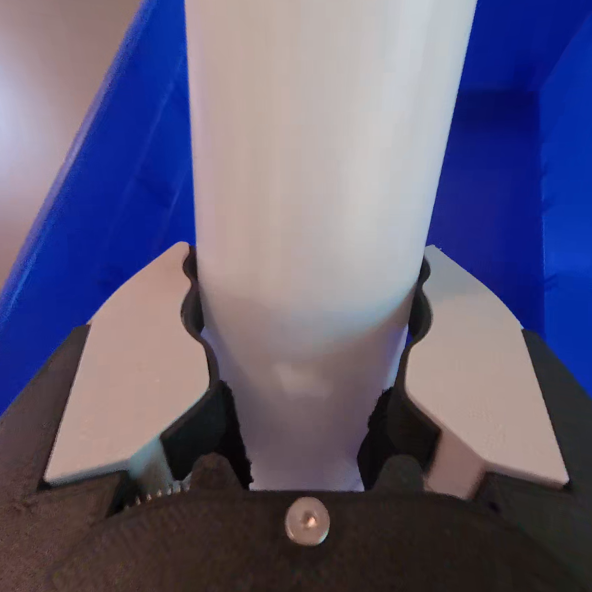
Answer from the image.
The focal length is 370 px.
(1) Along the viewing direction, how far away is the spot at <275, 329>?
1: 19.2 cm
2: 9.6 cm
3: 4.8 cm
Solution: 2
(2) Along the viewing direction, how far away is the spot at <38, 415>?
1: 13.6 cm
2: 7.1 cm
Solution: 2
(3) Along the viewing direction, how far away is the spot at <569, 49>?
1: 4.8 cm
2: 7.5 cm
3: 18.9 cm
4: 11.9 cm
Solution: 3
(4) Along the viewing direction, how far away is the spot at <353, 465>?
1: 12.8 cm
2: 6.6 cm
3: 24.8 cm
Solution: 1
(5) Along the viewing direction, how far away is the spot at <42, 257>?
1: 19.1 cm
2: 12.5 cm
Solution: 2
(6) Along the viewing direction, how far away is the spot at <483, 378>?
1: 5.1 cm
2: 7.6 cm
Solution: 2
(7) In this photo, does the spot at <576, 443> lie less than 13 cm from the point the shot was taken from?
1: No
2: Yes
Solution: 2
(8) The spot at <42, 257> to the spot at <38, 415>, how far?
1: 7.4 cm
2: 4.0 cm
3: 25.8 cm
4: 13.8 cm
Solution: 1
